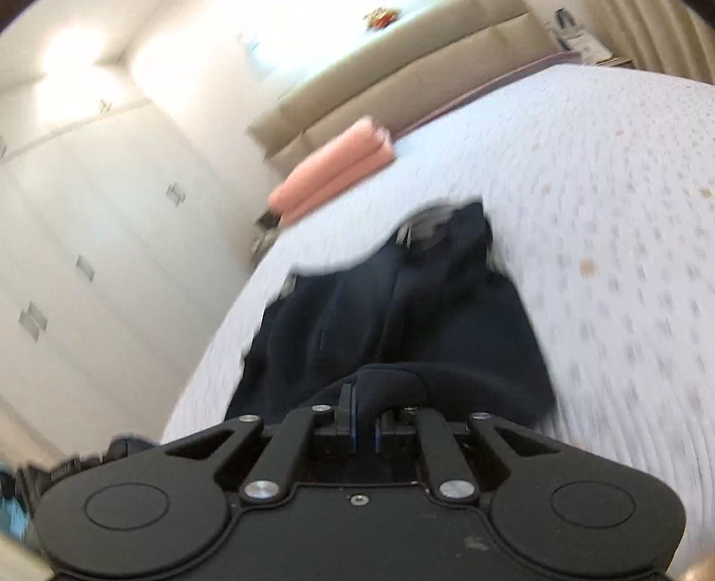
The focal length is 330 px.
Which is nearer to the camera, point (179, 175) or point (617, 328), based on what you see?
point (617, 328)

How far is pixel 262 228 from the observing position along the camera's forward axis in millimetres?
2320

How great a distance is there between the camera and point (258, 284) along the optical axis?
1.12 meters

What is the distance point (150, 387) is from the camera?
1258 mm

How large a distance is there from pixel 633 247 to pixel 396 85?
170.5cm

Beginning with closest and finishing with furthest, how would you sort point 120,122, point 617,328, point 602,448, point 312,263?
point 602,448 → point 617,328 → point 312,263 → point 120,122

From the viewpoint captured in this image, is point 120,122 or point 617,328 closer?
point 617,328

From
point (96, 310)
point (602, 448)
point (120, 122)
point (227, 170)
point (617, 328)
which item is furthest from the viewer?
point (227, 170)

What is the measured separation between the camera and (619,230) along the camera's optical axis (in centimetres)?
34.5

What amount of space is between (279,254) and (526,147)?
946 mm

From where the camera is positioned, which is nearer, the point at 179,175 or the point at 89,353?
the point at 89,353

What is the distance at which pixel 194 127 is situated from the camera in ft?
6.34

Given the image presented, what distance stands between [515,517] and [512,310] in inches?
13.92

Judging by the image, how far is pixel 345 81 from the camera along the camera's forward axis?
5.084ft

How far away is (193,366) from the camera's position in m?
1.50

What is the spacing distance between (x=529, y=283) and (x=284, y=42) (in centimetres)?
217.2

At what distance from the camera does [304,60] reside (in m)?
1.62

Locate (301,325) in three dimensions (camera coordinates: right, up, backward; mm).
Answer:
(-101, -17, -554)

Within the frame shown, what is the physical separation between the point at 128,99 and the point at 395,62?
1873mm

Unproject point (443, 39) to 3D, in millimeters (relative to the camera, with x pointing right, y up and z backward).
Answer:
(453, 1528, -1319)

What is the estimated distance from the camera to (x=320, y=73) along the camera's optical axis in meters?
1.54

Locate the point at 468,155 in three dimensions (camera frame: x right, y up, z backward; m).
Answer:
(0.322, 0.483, -0.881)

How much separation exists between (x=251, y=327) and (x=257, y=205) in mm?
1738
